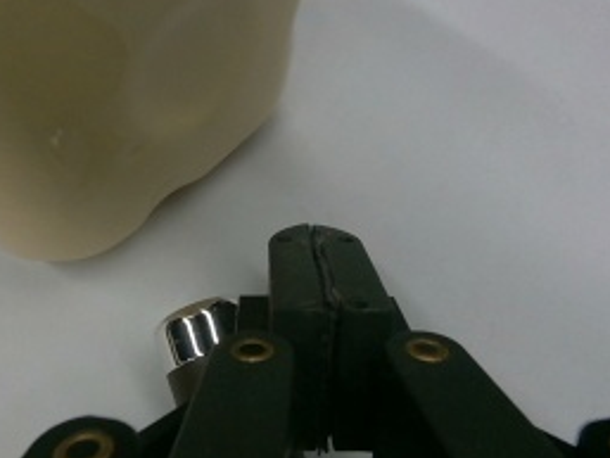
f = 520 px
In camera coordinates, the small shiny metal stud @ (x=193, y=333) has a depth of 3.7 inches.
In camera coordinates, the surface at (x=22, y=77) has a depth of 2.4 inches.
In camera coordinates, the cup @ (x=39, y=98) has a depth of 2.6 inches.
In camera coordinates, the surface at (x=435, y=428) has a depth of 2.2 inches.
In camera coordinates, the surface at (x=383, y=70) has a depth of 5.9 inches.
